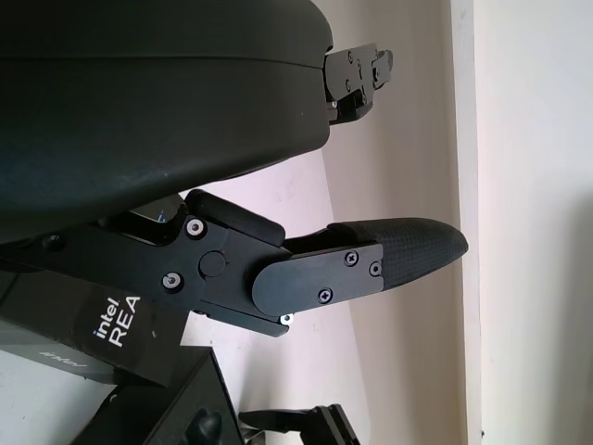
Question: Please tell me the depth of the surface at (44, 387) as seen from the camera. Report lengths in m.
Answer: Estimated at 0.114 m.

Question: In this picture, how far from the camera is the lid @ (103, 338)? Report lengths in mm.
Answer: 104 mm from the camera.

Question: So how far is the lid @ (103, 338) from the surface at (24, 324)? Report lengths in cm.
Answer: roughly 2.3 cm

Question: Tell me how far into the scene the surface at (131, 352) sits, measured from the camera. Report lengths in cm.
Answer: It's 11.2 cm away.

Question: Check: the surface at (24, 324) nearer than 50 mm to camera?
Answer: No.

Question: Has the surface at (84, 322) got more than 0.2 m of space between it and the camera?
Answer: No.

